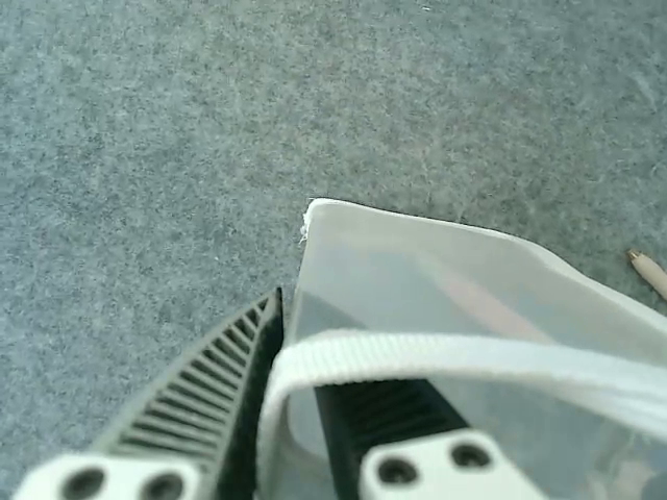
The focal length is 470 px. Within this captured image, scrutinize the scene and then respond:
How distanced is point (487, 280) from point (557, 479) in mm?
110

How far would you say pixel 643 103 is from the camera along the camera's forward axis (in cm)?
28.2

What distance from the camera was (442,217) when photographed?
27.3cm

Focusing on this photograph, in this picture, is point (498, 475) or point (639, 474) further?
point (639, 474)

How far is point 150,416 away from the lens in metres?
0.09

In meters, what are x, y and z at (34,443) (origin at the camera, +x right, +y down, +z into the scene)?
(-0.156, 0.100, 0.246)

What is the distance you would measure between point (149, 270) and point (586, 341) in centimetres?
24.3

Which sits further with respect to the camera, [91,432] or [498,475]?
[91,432]

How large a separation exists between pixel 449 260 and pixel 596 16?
0.18m

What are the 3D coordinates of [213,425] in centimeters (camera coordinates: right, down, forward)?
(-2.1, 3.1, 8.4)

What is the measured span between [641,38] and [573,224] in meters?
0.13

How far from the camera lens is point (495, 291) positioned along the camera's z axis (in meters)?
0.26

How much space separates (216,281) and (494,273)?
15.6cm

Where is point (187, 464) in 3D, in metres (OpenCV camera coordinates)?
(-0.022, 0.032, 0.072)

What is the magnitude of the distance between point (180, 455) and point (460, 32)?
287mm

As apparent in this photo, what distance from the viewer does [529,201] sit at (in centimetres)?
27.5

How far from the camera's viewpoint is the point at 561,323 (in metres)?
0.26

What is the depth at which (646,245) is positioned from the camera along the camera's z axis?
0.893 ft

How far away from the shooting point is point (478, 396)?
25.5 centimetres

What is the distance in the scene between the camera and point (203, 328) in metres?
0.26
